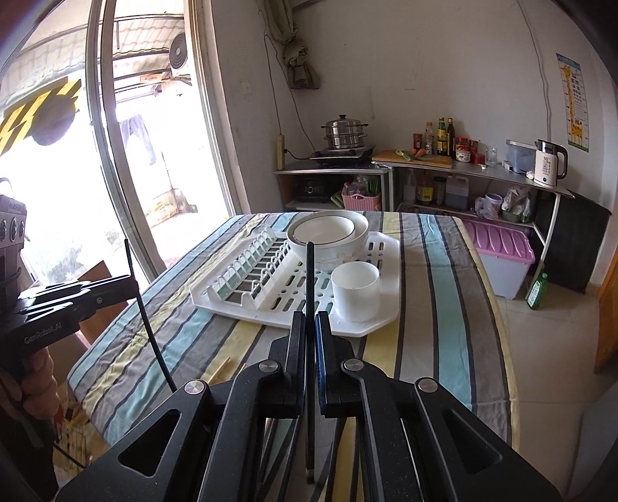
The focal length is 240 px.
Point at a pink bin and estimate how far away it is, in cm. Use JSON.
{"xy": [507, 255], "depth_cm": 93.6}
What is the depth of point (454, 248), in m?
0.450
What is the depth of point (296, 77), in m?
1.366
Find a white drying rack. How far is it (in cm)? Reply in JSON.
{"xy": [256, 283], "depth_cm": 44.8}
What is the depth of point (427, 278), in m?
0.389
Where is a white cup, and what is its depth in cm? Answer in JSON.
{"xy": [355, 279], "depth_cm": 34.2}
